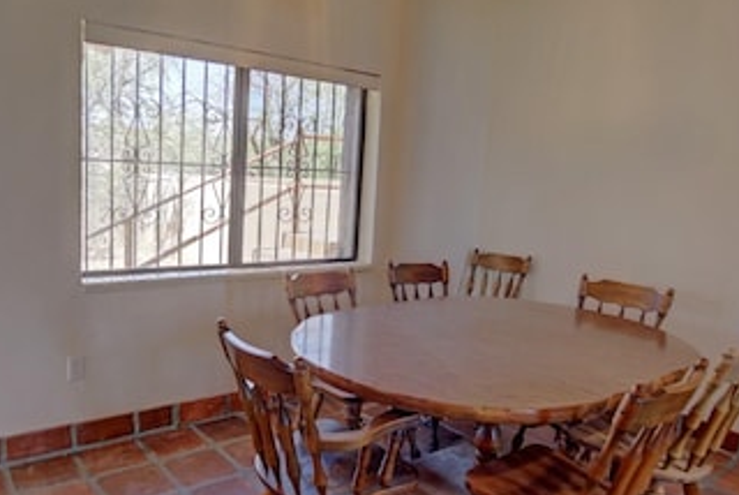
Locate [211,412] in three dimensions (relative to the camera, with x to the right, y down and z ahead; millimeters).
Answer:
(-851, 874, 3010)

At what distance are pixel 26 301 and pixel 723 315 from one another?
325 cm

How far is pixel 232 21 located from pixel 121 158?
86 centimetres

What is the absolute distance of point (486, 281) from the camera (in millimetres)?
3577

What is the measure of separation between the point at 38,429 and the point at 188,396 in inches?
28.1

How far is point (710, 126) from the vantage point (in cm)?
304

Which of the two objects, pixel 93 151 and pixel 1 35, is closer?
pixel 1 35

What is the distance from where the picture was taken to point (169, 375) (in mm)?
2853

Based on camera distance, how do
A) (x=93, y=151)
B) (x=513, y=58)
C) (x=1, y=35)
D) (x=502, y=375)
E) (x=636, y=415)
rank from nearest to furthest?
(x=636, y=415) < (x=502, y=375) < (x=1, y=35) < (x=93, y=151) < (x=513, y=58)

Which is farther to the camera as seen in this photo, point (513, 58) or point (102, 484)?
point (513, 58)

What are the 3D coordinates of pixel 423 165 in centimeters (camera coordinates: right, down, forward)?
(32, -52, 381)

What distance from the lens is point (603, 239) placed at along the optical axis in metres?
3.43

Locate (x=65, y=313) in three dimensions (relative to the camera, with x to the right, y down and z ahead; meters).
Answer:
(-1.38, 0.30, 2.50)

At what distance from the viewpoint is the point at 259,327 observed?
3214 mm

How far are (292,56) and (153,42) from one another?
761 mm

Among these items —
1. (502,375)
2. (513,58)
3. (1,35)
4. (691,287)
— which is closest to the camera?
(502,375)

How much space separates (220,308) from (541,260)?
1957 mm

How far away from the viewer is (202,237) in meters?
3.02

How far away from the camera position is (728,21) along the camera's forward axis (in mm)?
2974

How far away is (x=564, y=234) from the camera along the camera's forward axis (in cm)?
359

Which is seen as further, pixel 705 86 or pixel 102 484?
pixel 705 86

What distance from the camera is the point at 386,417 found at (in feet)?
6.24

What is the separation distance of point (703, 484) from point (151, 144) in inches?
118
